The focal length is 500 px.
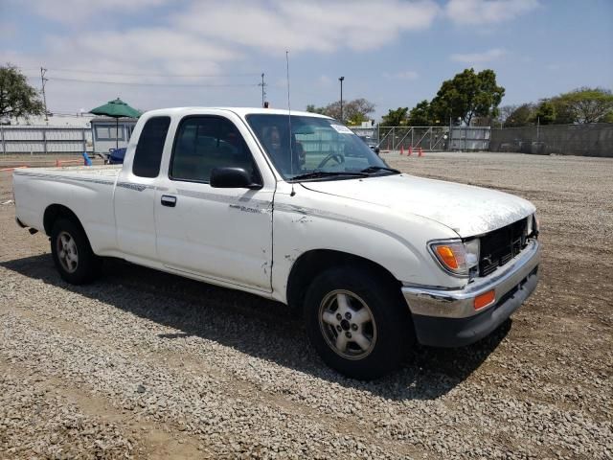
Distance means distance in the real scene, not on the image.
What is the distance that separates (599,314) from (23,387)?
15.4 feet

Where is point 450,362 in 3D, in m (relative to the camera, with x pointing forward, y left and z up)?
(3.68, -1.06, -0.98)

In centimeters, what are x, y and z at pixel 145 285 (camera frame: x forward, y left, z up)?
(552, 179, -61)

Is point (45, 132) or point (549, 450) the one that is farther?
point (45, 132)

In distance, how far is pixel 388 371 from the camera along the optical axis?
10.7ft

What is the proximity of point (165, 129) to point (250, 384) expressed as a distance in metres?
2.45

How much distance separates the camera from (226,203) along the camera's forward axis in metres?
3.89

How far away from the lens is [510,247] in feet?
11.8

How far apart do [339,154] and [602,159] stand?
32.4m

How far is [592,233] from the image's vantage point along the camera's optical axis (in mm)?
7840

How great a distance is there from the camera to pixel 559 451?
8.77 ft

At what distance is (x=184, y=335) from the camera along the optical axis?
414cm

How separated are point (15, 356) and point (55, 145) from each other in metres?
35.8

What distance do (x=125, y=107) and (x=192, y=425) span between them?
18.2m

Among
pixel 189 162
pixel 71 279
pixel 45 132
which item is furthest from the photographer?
pixel 45 132

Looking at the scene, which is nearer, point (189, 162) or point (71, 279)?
point (189, 162)

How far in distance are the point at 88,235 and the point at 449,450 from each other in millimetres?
4032

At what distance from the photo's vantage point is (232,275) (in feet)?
12.9

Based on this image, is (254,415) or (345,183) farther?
(345,183)

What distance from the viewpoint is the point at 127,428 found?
9.41 ft

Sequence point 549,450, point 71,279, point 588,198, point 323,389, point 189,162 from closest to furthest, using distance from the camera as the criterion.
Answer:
1. point 549,450
2. point 323,389
3. point 189,162
4. point 71,279
5. point 588,198

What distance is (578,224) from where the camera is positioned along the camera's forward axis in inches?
335

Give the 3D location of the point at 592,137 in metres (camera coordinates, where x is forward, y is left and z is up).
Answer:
(36.00, -20.63, 6.67)
